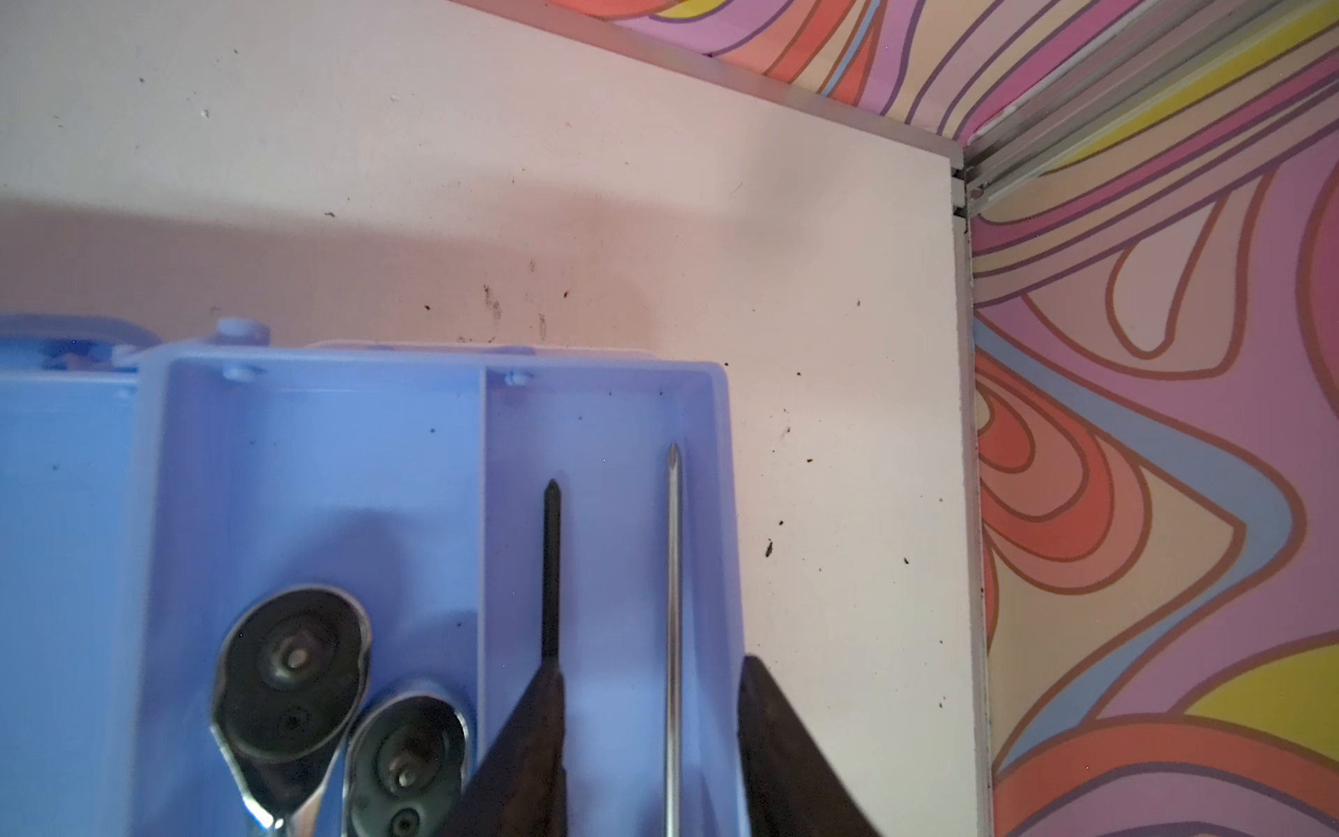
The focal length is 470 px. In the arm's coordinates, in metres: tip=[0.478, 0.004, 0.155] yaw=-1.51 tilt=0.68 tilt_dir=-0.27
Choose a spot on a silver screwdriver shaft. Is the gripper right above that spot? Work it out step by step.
Silver screwdriver shaft: pixel (674, 579)
Where the gripper would land: (604, 638)
Gap right in the picture ≈ 0.020 m
Gap up in the picture ≈ 0.014 m
Picture right, in the arm's axes = (cos(yaw), sin(yaw)) = (cos(-1.51), sin(-1.51)) = (0.061, -0.998)
Picture up, in the arm's axes = (-sin(yaw), cos(yaw)) = (0.998, 0.061)
Move = gap right * picture right + gap up * picture up = 0.020 * (0.061, -0.998) + 0.014 * (0.998, 0.061) = (0.015, -0.019) m
Goal = tip + move = (0.478, 0.004) + (0.015, -0.019) = (0.493, -0.015) m
Distance to move = sqrt(0.015^2 + (-0.019)^2) = 0.024 m
Lined up (within 0.02 m)? 0.024 >= 0.02, so no
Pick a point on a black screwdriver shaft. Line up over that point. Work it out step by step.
Black screwdriver shaft: pixel (551, 566)
Where the gripper would land: (604, 638)
Gap right in the picture ≈ -0.015 m
Gap up in the picture ≈ 0.019 m
Picture right, in the arm's axes = (cos(yaw), sin(yaw)) = (cos(-1.51), sin(-1.51)) = (0.061, -0.998)
Picture up, in the arm's axes = (-sin(yaw), cos(yaw)) = (0.998, 0.061)
Move = gap right * picture right + gap up * picture up = -0.015 * (0.061, -0.998) + 0.019 * (0.998, 0.061) = (0.018, 0.016) m
Goal = tip + move = (0.478, 0.004) + (0.018, 0.016) = (0.496, 0.020) m
Distance to move = sqrt(0.018^2 + 0.016^2) = 0.024 m
Lined up before the move (within 0.02 m)? 0.024 >= 0.02, so no
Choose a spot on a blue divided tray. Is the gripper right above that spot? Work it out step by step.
Blue divided tray: pixel (326, 448)
Where the gripper would land: (604, 638)
Gap right in the picture ≈ -0.069 m
Gap up in the picture ≈ 0.046 m
Picture right, in the arm's axes = (cos(yaw), sin(yaw)) = (cos(-1.51), sin(-1.51)) = (0.061, -0.998)
Picture up, in the arm's axes = (-sin(yaw), cos(yaw)) = (0.998, 0.061)
Move = gap right * picture right + gap up * picture up = -0.069 * (0.061, -0.998) + 0.046 * (0.998, 0.061) = (0.042, 0.072) m
Goal = tip + move = (0.478, 0.004) + (0.042, 0.072) = (0.520, 0.076) m
Distance to move = sqrt(0.042^2 + 0.072^2) = 0.083 m
Lined up (within 0.02 m)? 0.083 >= 0.02, so no
